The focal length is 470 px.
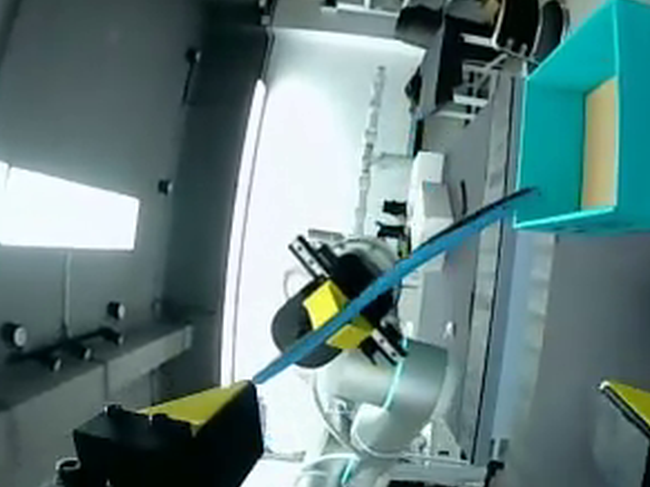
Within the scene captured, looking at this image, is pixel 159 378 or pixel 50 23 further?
pixel 159 378

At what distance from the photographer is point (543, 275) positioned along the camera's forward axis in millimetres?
974

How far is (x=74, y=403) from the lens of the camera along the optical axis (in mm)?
2749

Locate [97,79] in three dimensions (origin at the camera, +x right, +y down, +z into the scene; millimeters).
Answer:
(-1850, -1216, 3225)

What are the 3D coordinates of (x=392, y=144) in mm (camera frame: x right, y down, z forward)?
(707, -1070, 4945)

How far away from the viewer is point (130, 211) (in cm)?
253.6

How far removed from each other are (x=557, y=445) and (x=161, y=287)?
4.934 metres

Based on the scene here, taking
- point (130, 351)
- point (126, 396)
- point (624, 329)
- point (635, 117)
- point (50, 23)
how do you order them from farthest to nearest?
point (126, 396)
point (130, 351)
point (50, 23)
point (624, 329)
point (635, 117)

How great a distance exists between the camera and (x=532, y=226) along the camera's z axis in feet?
2.413

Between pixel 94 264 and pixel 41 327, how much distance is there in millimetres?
890

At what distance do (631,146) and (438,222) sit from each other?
1672 millimetres

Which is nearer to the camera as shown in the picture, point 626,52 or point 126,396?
point 626,52

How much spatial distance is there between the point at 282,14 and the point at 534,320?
5010mm

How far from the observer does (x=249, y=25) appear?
5049mm

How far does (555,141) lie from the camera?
809 millimetres

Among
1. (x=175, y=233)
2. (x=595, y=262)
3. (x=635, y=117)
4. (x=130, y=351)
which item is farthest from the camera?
(x=175, y=233)

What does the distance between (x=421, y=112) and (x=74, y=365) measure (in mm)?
3606

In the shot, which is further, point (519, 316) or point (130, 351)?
point (130, 351)

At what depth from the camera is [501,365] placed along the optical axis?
1.342m

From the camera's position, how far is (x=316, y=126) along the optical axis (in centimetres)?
508.4

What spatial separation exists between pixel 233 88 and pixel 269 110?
496mm

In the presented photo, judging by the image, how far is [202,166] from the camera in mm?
5103

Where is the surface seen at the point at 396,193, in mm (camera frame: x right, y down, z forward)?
(650, -459, 4242)
